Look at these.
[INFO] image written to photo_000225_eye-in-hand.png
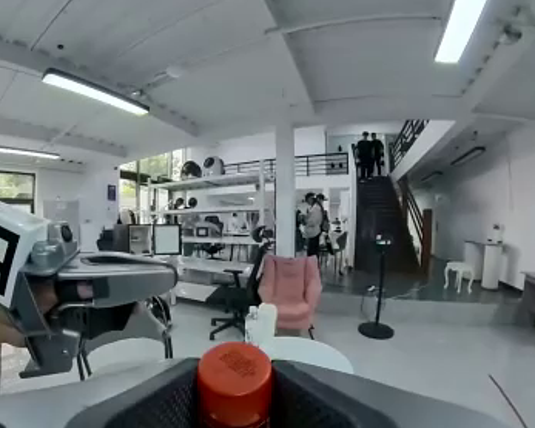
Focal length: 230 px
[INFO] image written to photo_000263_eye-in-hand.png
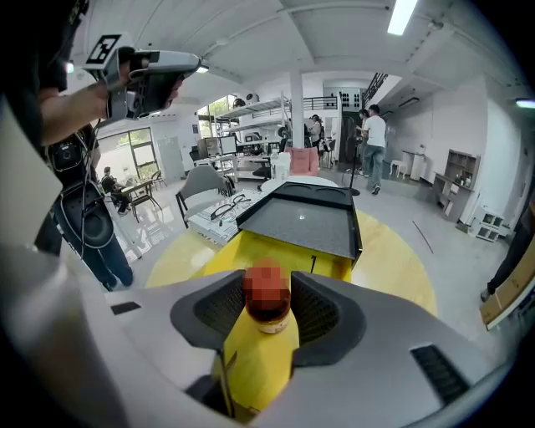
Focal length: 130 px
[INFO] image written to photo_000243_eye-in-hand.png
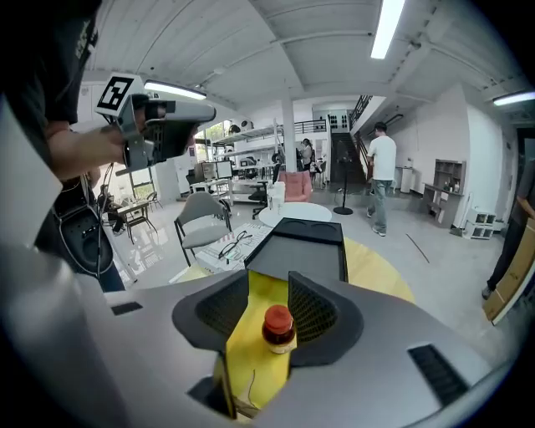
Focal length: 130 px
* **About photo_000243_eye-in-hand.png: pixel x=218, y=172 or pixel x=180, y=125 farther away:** pixel x=218, y=172
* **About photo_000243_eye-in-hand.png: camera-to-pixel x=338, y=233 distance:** 0.33 m
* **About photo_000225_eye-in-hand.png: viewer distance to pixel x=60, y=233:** 0.17 m
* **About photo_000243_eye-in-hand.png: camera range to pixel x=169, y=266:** 1.53 m
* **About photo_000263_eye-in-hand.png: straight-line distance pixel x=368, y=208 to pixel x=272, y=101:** 2.72 m
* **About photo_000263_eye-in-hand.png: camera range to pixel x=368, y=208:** 1.80 m
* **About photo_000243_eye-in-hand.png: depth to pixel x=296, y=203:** 1.09 m
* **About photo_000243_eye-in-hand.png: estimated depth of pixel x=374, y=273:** 0.27 m
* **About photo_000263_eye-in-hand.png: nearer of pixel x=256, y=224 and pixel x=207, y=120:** pixel x=256, y=224
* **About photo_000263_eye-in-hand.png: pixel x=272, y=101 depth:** 2.13 m
